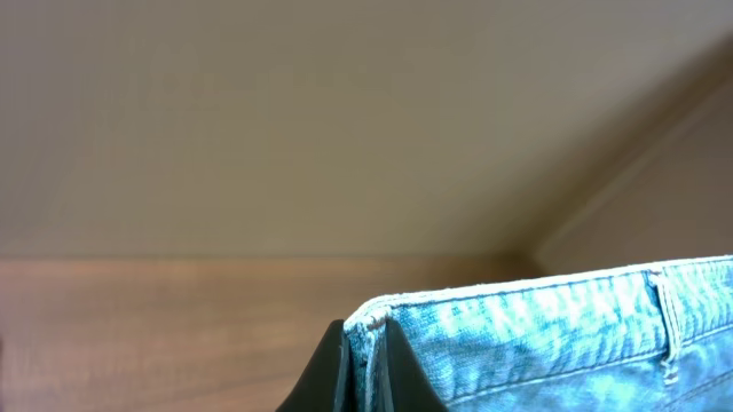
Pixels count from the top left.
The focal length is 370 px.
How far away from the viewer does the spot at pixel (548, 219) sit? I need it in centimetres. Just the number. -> 94.7
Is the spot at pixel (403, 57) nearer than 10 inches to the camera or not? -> no
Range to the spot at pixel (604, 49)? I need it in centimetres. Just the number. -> 61.0
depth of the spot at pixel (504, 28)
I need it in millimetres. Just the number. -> 515
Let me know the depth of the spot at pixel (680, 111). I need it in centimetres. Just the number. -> 77.0
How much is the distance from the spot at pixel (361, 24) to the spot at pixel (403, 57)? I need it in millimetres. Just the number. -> 78
